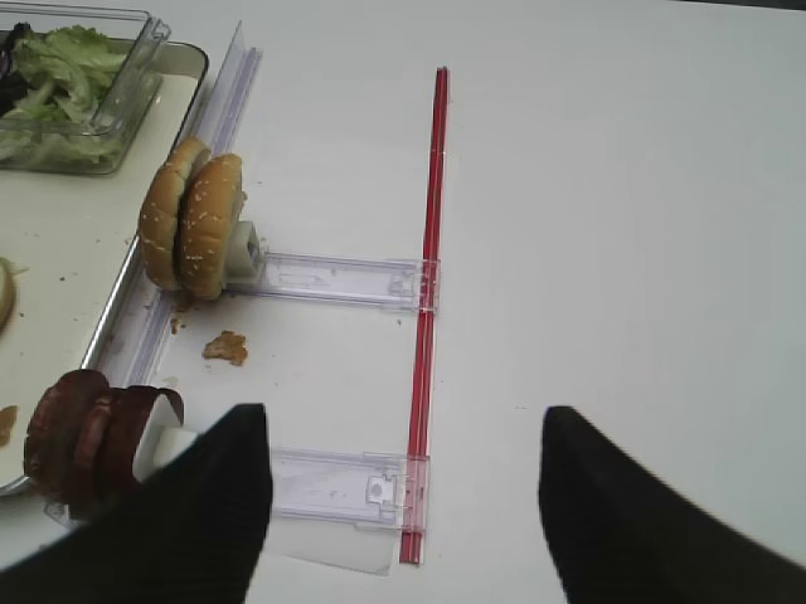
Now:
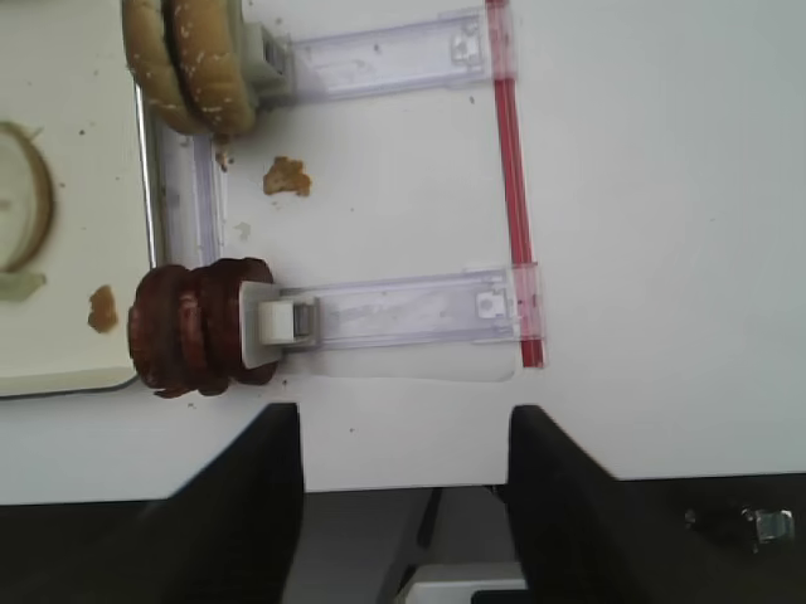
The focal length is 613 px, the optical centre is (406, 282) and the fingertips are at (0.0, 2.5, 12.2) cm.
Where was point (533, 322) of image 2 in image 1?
[416, 514]
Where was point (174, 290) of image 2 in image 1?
[93, 393]
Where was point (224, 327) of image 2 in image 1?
[125, 435]
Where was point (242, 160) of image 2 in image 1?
[193, 327]
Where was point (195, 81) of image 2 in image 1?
[190, 232]
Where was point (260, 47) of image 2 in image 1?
[246, 238]
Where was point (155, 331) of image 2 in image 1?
[62, 416]
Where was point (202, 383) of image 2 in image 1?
[76, 497]
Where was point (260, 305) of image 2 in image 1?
[165, 429]
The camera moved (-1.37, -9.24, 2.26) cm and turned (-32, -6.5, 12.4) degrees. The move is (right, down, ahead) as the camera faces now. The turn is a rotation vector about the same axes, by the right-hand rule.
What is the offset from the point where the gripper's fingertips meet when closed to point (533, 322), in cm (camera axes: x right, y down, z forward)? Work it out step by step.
Match in image 1: (416, 514)
Lens distortion: small
Corrected for the turn = (416, 514) rotated by (32, 6.5, -12.4) degrees = (496, 148)
Parallax in y = 148 − 322 = -174 px
Pixels from centre = 148 − 282 = -134 px
Depth = (focal length × move down − pixels from centre × move ahead) ÷ parallax = (613 × (-9.24) − (-134) × 2.26) ÷ (-174) = (-5664.12 − (-302.84)) ÷ (-174) = -5361.28 ÷ (-174) = 30.8 cm
Right of the camera = (x − centre x) × depth ÷ focal length = (533 − 406) × 30.8 ÷ 613 = 6.4 cm
Down from the camera = (y − centre y) × depth ÷ focal length = (322 − 282) × 30.8 ÷ 613 = 2.0 cm
From the fingertips = (right, down, depth) − fingertips = (6.4, 2.0, 30.8) − (0.0, 2.5, 12.2) = (6.4, -0.5, 18.6) cm
Between the fingers? no
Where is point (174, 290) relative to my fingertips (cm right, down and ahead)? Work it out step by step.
Match in image 1: (93, 393)
Lens distortion: small
Corrected for the turn = (93, 393) rotated by (32, 6.5, -12.4) degrees = (162, 102)
Parallax in y = 102 − 290 = -188 px
Pixels from centre = 102 − 282 = -180 px
Depth = (focal length × move down − pixels from centre × move ahead) ÷ parallax = (613 × (-9.24) − (-180) × 2.26) ÷ (-188) = (-5664.12 − (-406.8)) ÷ (-188) = -5257.32 ÷ (-188) = 28.0 cm
Right of the camera = (x − centre x) × depth ÷ focal length = (174 − 406) × 28.0 ÷ 613 = -10.6 cm
Down from the camera = (y − centre y) × depth ÷ focal length = (290 − 282) × 28.0 ÷ 613 = 0.4 cm
From the fingertips = (right, down, depth) − fingertips = (-10.6, 0.4, 28.0) − (0.0, 2.5, 12.2) = (-10.6, -2.1, 15.8) cm
Between the fingers? no
